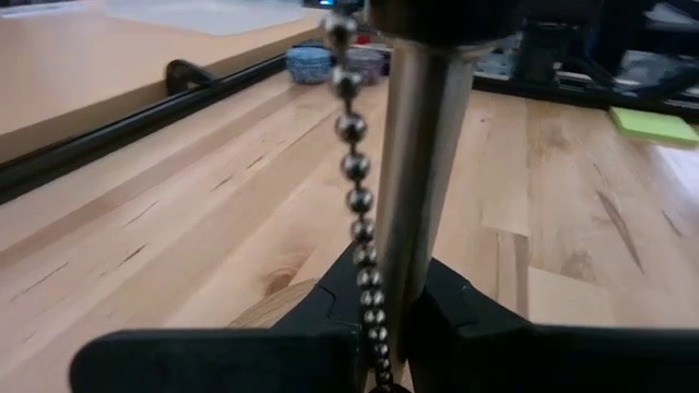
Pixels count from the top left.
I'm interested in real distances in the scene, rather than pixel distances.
- point (489,261) to point (228,109) dist: 30 cm.
- point (547,265) camera range: 22 cm.
- the thin silver metal pole located at (421,187) z distance from camera: 6 cm.
- distance camera to point (228,109): 37 cm.
- more distant: point (577,115) or point (643,229): Point (577,115).
- direct distance the thin silver metal pole located at (421,187)–point (577,115): 45 cm.
- point (24,179) to point (417,250) depth separation: 19 cm.
- line length point (547,265) to point (24,179): 37 cm.
